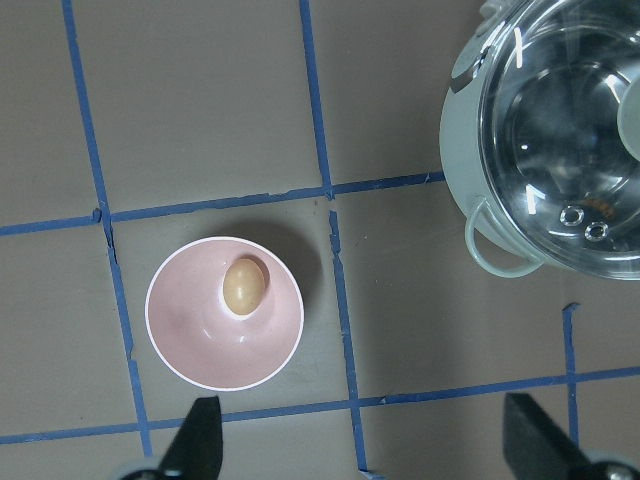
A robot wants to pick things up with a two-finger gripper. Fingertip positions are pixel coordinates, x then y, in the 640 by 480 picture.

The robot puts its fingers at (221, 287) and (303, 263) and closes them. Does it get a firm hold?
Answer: Yes

